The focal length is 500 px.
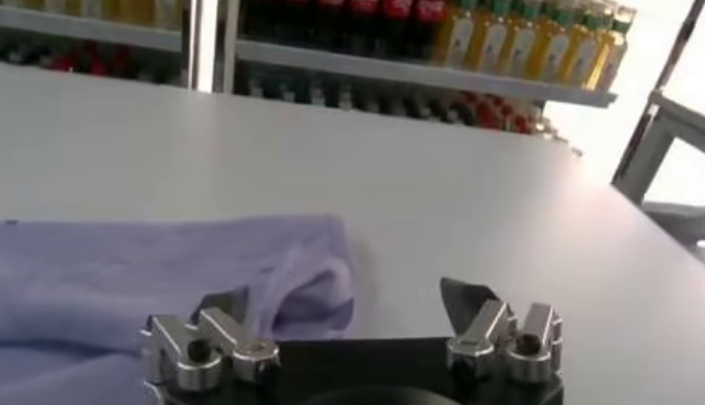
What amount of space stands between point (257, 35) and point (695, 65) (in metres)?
1.62

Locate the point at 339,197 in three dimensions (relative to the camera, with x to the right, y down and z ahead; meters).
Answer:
(-0.011, -0.004, 0.404)

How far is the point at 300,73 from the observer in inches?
51.29

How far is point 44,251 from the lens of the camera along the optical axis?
0.927 ft

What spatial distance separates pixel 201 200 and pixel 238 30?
2.441 ft

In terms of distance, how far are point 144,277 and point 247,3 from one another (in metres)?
0.86

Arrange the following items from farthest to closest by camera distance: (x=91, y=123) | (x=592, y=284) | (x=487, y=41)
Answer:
(x=487, y=41) > (x=91, y=123) > (x=592, y=284)

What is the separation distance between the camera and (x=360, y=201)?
40.3 centimetres

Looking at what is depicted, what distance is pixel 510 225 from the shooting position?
41.7cm

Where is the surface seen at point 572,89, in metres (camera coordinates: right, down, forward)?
(0.501, -0.257, 1.149)

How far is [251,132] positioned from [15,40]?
1087 millimetres

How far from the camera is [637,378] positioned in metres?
0.29

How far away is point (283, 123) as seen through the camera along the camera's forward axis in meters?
0.51

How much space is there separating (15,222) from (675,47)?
119.1 cm

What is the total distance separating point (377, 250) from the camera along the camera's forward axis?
1.154 ft

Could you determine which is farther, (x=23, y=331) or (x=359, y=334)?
(x=359, y=334)

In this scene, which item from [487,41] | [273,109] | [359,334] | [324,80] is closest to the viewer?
[359,334]

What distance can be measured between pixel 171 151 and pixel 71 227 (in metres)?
0.13

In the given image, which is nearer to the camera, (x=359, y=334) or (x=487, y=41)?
(x=359, y=334)

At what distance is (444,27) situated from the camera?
3.557ft

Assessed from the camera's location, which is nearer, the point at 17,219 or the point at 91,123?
the point at 17,219

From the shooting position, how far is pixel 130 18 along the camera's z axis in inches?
39.33

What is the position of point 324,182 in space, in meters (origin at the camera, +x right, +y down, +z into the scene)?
(-0.024, -0.017, 0.421)
